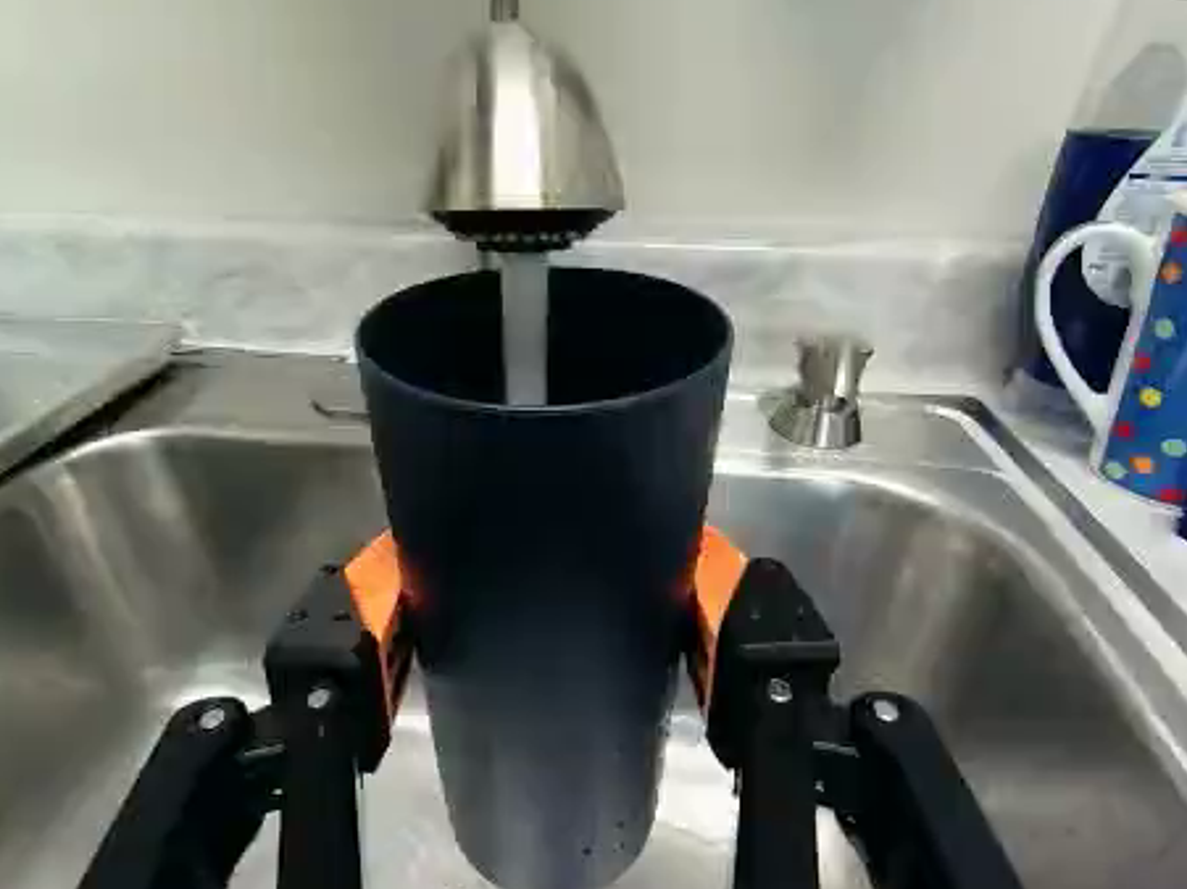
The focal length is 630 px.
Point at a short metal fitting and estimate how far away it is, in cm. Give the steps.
Location: (825, 393)
Edges: (811, 448), (827, 339)
Size in pixels = √((827 − 811)² + (448 − 339)²) = 110 px
Physical size ≈ 6.4 cm
Depth = focal length × physical size ÷ size in pixels = 630 × 6.4 ÷ 110 = 36.7 cm
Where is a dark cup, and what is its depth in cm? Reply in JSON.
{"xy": [546, 587], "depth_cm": 11.5}
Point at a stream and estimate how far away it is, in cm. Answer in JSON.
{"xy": [525, 324], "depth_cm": 16.2}
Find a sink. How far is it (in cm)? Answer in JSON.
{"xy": [75, 614], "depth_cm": 38.2}
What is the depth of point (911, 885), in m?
0.100
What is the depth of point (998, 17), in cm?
35.8
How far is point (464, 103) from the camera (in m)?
0.156
